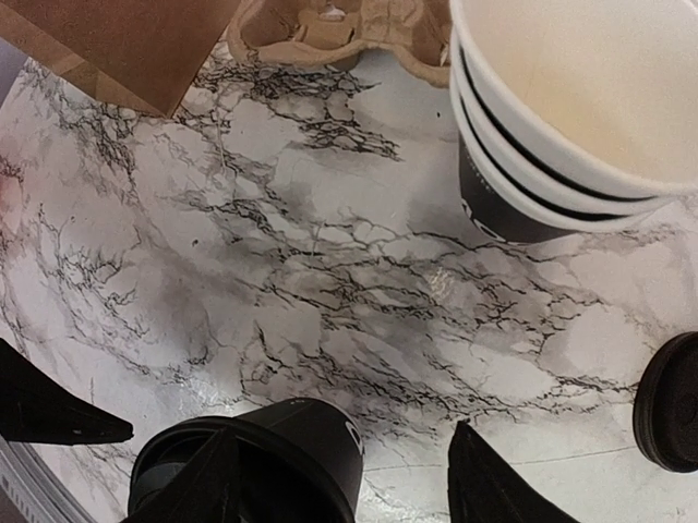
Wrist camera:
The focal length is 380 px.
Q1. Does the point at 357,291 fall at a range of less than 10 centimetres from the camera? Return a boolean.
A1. False

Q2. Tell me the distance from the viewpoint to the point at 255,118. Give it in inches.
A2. Roughly 9.7 inches

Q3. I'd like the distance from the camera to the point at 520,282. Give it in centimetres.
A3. Roughly 19.7 centimetres

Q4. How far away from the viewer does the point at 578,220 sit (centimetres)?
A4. Roughly 9.4 centimetres

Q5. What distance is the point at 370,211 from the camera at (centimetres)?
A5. Roughly 22.0 centimetres

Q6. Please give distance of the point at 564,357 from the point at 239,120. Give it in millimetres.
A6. Roughly 261 millimetres

